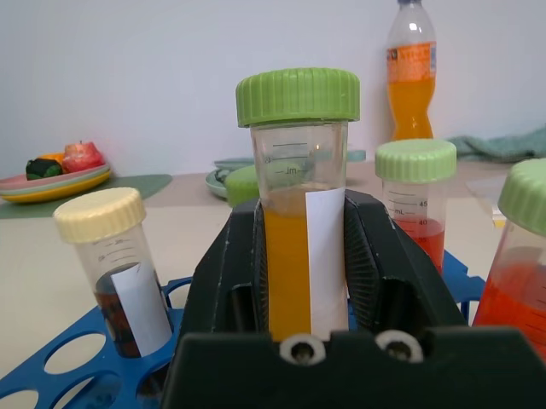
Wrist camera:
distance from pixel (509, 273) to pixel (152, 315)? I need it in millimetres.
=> 138 millimetres
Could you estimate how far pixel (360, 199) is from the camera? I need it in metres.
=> 0.092 metres
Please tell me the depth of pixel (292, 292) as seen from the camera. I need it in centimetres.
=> 9.2 centimetres
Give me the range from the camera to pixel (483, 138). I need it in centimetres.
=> 53.6 centimetres
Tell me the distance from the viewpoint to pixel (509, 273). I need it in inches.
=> 4.2 inches
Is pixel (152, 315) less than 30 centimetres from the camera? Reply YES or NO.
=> YES
